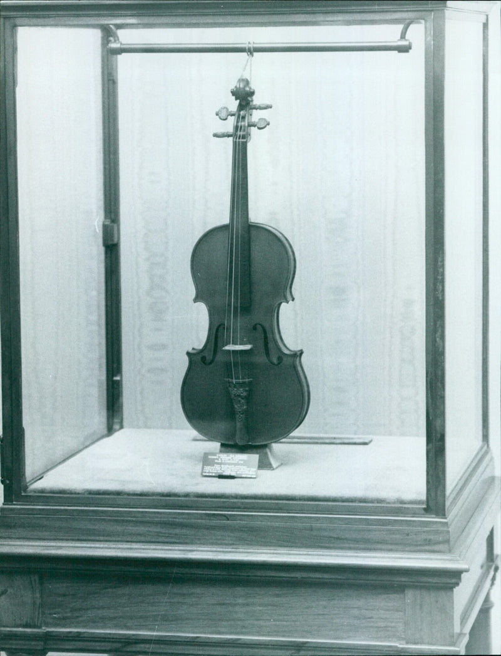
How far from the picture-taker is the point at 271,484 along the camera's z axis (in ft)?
6.05

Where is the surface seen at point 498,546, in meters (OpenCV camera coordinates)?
(0.57, 0.50, 2.44)

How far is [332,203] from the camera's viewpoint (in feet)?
7.36

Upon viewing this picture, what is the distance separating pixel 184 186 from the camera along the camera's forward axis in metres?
2.29

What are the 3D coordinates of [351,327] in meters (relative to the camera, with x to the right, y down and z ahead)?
(0.21, 0.00, 2.24)

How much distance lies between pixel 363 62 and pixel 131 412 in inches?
36.1

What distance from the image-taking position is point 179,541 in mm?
1769

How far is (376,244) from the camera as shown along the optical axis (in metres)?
2.24

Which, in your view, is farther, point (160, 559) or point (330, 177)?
point (330, 177)

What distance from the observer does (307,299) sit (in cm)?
228

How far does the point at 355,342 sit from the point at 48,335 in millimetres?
646

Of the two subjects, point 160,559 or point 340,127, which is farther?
point 340,127

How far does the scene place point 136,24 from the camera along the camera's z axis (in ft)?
5.74

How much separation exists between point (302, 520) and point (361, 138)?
870 mm

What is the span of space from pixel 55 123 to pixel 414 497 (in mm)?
994

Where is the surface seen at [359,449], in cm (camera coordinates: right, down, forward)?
(22, 25, 214)

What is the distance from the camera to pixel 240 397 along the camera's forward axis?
1.96 meters

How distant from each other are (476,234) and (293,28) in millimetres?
561

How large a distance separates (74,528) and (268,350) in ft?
1.54

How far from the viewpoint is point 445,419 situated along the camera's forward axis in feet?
5.62

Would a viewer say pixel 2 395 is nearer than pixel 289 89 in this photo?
Yes
